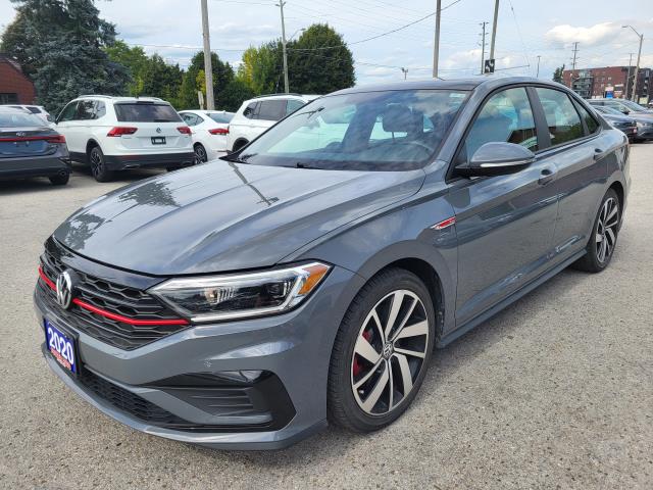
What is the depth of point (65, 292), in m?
1.816
